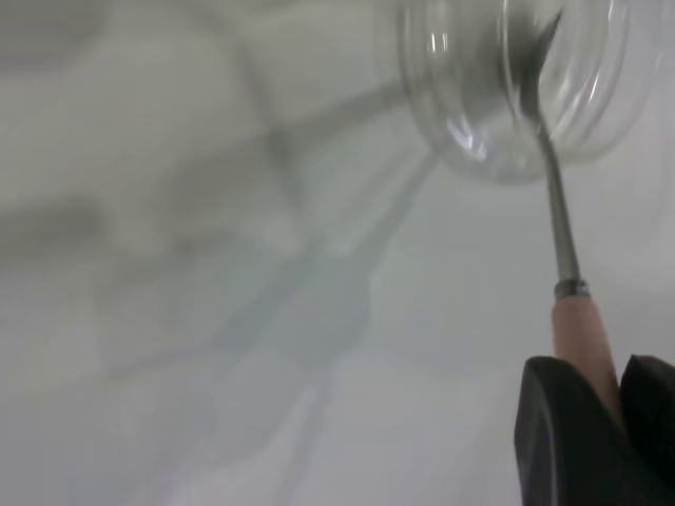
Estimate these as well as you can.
In camera coordinates, the surface at [468, 372] has a depth of 0.21 m.
Relative to the camera, the surface at [375, 306] sits at a depth of 0.18 m.
From the viewpoint of this photo, the surface at [487, 479] is 0.23 m away.
The distance between the lens and the surface at [249, 444] is 0.17 m.
The surface at [154, 337] appears at a camera distance of 0.15 m.
Of the surface at [192, 491] and the surface at [465, 207], the one farther from the camera is the surface at [465, 207].
Between the surface at [487, 479] and the surface at [192, 491], the distance is 0.12 m.
Straight-line distance, the surface at [465, 207] to the surface at [468, 372]: 0.06 m.
